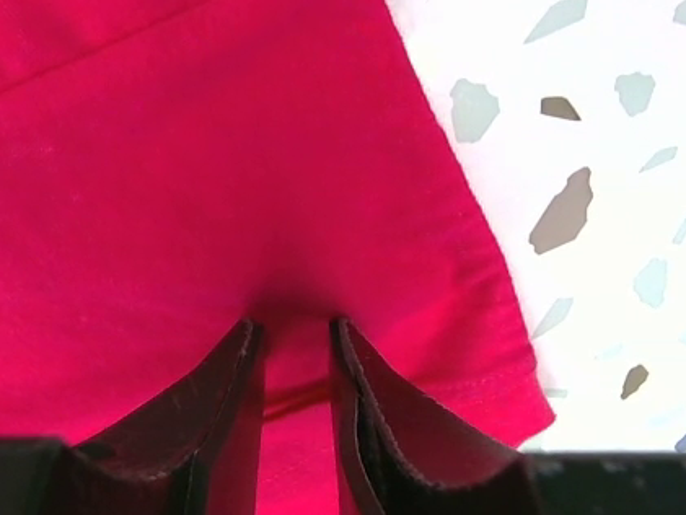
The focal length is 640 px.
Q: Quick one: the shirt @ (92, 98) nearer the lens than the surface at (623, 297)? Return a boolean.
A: true
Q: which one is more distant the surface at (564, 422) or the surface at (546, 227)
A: the surface at (564, 422)
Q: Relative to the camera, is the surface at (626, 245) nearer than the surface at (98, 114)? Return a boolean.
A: false
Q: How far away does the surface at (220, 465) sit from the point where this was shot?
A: Its depth is about 7.1 centimeters.
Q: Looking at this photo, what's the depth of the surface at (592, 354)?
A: Approximately 18.3 centimeters.
